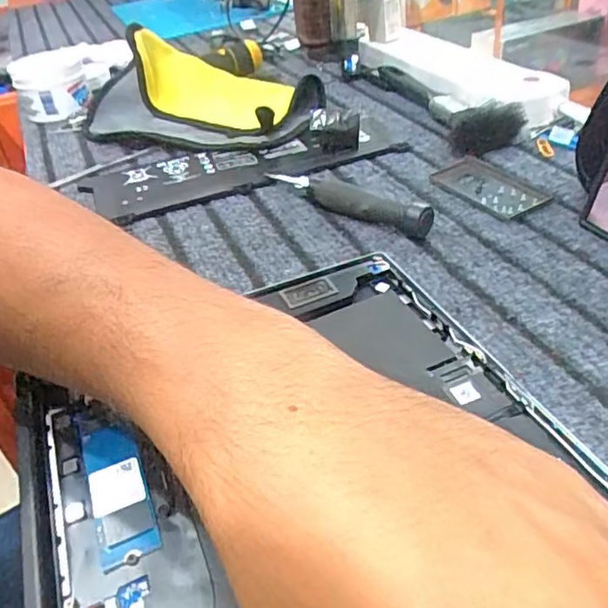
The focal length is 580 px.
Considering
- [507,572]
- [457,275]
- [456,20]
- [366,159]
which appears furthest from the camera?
[456,20]

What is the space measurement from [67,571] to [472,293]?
9.42 inches

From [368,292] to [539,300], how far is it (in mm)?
93

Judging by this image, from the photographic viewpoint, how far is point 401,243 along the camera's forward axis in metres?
0.375

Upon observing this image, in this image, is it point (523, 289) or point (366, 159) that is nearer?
point (523, 289)

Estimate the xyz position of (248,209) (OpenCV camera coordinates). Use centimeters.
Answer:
(-4.1, -7.1, 43.4)

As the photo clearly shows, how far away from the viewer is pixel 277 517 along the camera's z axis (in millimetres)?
116

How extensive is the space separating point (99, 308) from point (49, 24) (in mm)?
1206

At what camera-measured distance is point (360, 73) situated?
0.637m

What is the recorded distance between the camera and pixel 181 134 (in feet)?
1.787

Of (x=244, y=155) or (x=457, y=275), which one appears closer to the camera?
(x=457, y=275)

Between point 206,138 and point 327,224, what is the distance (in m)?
0.195

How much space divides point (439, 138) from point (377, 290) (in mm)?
216

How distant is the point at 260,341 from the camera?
0.146 m

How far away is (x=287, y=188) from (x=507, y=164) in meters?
0.169

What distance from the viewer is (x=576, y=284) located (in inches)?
12.77

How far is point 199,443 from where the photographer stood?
0.430ft

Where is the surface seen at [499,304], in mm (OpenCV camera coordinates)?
(108, 0, 319)

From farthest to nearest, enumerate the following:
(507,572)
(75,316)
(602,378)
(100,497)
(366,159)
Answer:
(366,159)
(602,378)
(100,497)
(75,316)
(507,572)

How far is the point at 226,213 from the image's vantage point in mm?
431

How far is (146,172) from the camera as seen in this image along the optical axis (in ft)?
1.625

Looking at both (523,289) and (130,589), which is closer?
(130,589)

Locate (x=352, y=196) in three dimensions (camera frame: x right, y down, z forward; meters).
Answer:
(0.033, -0.074, 0.398)
